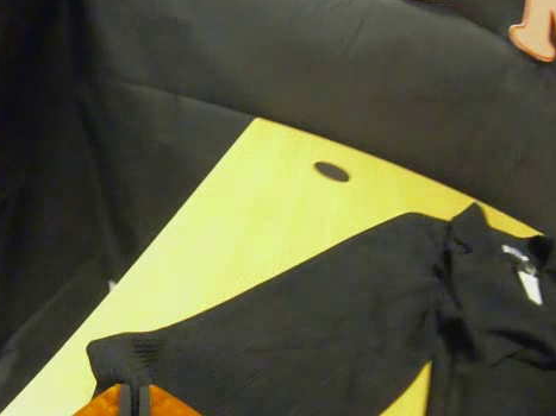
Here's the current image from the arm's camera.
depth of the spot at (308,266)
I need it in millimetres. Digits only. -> 300
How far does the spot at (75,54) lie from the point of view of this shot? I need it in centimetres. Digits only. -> 62.8
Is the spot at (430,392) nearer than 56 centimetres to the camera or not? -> yes
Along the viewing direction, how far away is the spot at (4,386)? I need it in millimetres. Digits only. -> 495
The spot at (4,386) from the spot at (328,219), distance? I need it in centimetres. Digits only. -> 66.7
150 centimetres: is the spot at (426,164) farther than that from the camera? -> no
